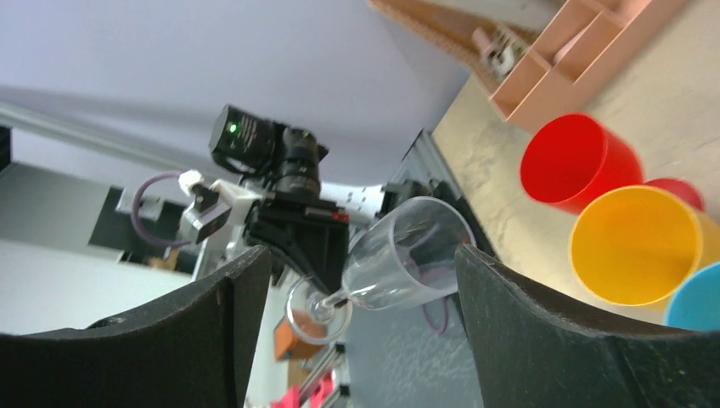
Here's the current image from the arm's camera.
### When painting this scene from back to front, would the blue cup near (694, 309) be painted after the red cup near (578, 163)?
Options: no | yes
yes

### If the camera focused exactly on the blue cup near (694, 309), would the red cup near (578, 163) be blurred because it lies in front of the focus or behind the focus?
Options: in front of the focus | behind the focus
behind the focus

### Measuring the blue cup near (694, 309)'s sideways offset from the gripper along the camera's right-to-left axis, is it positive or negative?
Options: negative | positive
negative

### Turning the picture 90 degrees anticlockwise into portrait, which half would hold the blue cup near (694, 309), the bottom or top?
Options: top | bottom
top

